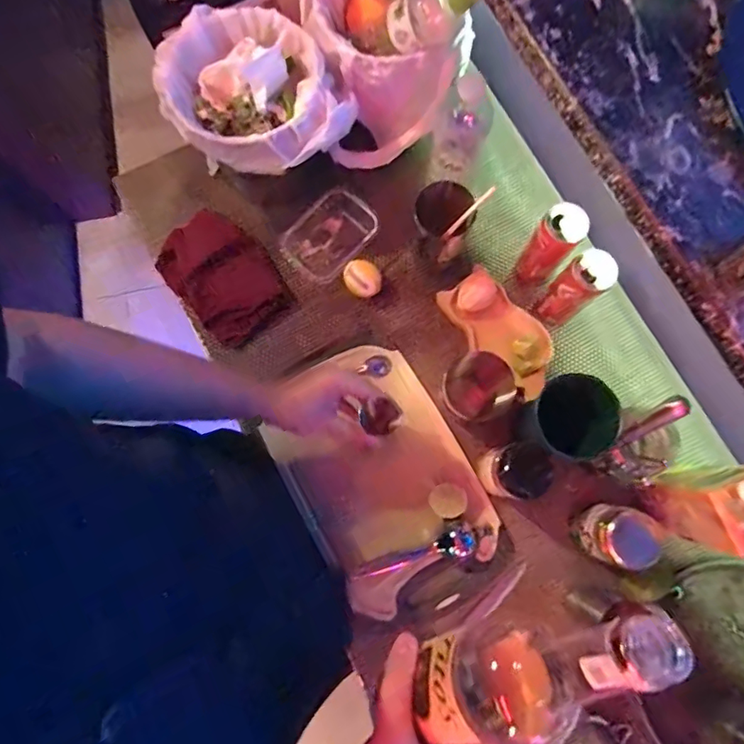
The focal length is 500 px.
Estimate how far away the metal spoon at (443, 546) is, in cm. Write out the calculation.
Edge pixels: (352, 578), (479, 533)
True size parallel to the image plane: about 17.9 cm
Apparent size = sqrt((479 - 352)^2 + (578 - 533)^2) = 135 px
Distance = focal length * true size / apparent size = 500 * 17.9 / 135 = 66.3 cm
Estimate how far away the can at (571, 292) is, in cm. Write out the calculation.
Edge pixels: (537, 315), (613, 257)
True size parallel to the image plane: about 13.2 cm
Apparent size = sqrt((613 - 537)^2 + (315 - 257)^2) = 96 px
Distance = focal length * true size / apparent size = 500 * 13.2 / 96 = 68.8 cm
